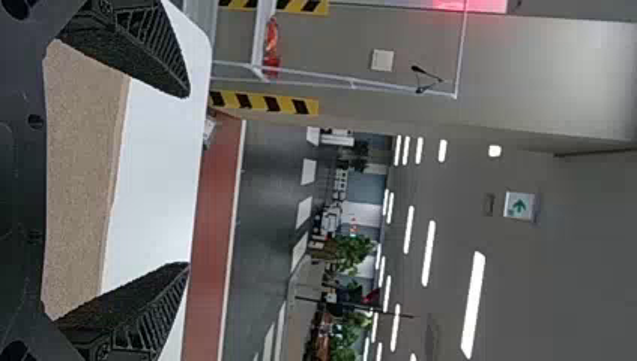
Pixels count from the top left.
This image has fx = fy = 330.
Q: distance camera the surface at (320, 164)
Answer in meters.
A: 9.32 meters.
Q: how far away is the surface at (544, 36) from the surface at (289, 170)
Answer in meters.
A: 3.99 meters.
Q: How far away does the surface at (236, 95) sit from the point where this was shot, in meters?
A: 2.12 meters.
